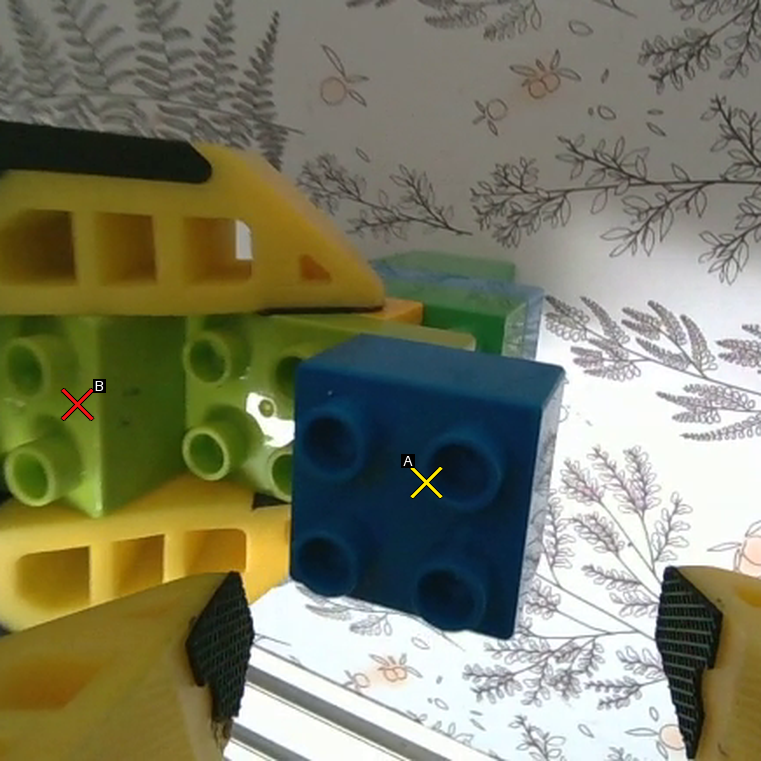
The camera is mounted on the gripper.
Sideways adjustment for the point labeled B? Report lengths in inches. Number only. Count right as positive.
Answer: -2.2
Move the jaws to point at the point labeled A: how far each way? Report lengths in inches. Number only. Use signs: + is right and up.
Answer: -0.1, 0.9
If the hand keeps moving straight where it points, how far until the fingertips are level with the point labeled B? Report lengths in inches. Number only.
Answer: 0.7
